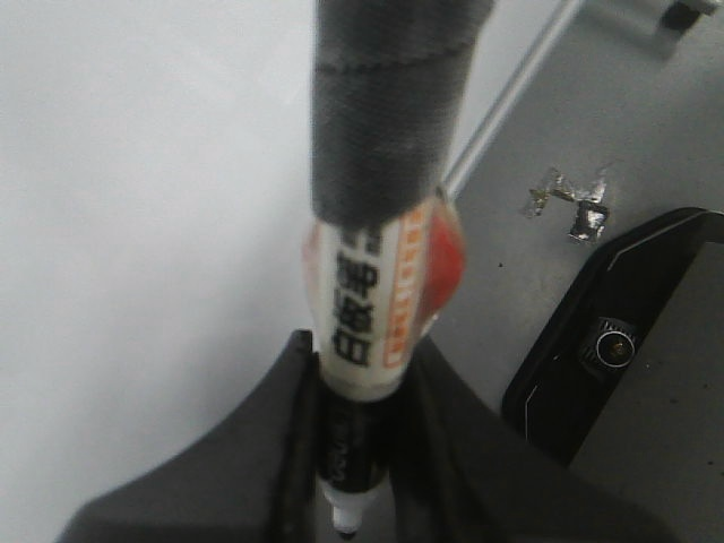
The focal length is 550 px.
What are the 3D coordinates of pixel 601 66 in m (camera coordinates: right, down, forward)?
(0.436, -0.330, 1.023)

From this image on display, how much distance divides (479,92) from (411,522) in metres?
0.262

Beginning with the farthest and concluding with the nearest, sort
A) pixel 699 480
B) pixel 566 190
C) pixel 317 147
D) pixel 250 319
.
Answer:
pixel 566 190 → pixel 699 480 → pixel 250 319 → pixel 317 147

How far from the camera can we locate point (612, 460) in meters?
0.671

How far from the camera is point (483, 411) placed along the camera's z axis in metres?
0.087

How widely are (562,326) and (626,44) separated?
0.537 metres

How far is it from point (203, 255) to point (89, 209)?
51 millimetres

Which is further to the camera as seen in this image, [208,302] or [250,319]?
[250,319]

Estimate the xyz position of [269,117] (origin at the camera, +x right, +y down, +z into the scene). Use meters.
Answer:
(-0.039, -0.054, 0.233)

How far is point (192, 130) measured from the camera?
215 mm

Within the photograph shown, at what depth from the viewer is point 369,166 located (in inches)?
2.71

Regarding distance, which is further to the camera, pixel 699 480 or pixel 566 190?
pixel 566 190

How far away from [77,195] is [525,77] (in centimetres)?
24.8

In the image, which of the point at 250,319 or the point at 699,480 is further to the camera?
the point at 699,480

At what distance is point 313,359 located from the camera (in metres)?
0.106

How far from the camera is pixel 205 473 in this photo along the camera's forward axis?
0.067 metres

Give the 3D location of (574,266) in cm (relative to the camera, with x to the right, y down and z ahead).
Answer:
(36.9, 3.5, 97.3)

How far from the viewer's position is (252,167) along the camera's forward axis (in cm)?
23.8

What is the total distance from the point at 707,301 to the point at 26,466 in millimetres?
720

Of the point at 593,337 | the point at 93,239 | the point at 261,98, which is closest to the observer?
the point at 93,239

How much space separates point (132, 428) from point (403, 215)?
226 millimetres

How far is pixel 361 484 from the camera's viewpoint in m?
0.110

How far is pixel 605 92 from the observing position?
3.326 feet
